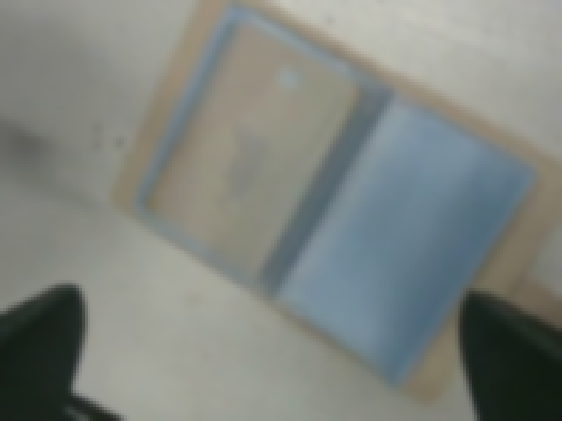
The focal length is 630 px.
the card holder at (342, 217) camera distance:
0.242 meters
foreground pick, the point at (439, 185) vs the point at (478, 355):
the point at (478, 355)
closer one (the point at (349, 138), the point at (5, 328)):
the point at (5, 328)
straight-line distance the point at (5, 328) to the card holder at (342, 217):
0.151 meters
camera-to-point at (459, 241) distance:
0.231 meters
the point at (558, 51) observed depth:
0.221 meters
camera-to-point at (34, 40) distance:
0.276 meters
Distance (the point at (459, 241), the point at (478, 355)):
0.102 meters
